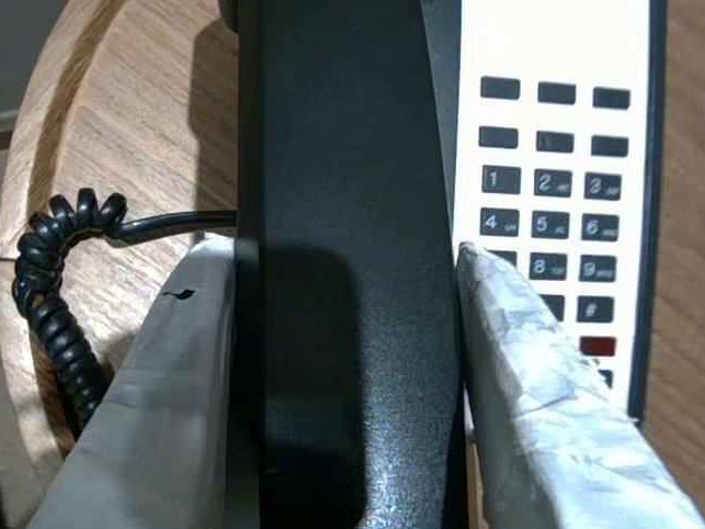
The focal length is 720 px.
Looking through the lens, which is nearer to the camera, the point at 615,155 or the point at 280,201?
the point at 280,201

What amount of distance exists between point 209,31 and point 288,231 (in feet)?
0.713

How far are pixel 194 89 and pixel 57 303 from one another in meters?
0.104

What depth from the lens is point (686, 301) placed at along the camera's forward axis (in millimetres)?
355

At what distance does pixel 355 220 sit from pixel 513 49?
19.1 cm

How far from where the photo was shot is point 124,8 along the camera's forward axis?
29.1 centimetres

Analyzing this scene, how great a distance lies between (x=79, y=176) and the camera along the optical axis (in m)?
0.275

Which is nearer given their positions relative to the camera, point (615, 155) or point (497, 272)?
point (497, 272)

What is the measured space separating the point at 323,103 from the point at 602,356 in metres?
0.196

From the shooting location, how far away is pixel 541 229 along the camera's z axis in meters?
0.271

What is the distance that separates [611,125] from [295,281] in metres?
0.209

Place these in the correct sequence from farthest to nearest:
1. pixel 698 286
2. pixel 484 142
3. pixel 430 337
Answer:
pixel 698 286, pixel 484 142, pixel 430 337

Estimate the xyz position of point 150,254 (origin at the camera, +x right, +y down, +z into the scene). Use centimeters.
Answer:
(-8.1, -0.4, 27.8)

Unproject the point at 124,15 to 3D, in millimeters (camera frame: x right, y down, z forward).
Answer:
(-94, -102, 290)

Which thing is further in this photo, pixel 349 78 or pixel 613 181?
pixel 613 181

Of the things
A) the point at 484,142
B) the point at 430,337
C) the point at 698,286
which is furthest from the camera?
the point at 698,286

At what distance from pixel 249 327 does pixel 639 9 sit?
23.8 cm

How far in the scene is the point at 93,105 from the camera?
0.281 metres

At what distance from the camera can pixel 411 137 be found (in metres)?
0.114

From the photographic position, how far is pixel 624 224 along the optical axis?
0.908 feet

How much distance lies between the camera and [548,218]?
27.2cm

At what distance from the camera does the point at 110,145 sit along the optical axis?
0.281 meters

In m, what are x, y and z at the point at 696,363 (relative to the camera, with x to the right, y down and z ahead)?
(0.161, 0.047, 0.351)
